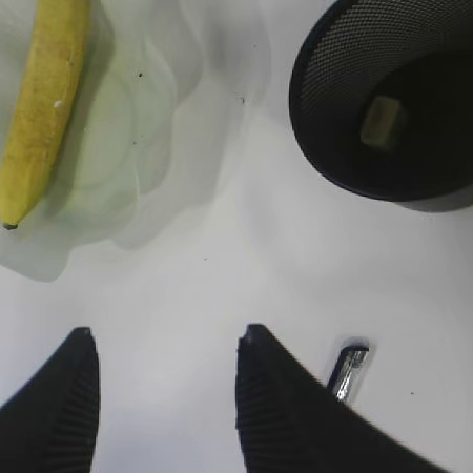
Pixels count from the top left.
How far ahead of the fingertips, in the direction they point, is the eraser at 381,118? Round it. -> 14cm
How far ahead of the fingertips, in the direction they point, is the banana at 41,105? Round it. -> 28cm
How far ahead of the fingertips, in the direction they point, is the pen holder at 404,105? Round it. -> 16cm
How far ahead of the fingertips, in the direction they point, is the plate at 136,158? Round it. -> 25cm
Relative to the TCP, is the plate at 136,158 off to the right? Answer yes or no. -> No
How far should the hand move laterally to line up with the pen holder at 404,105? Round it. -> 12cm to the right
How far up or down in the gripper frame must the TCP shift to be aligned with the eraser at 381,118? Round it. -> 2cm up
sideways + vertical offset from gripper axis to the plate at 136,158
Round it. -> 2cm to the left, 3cm down
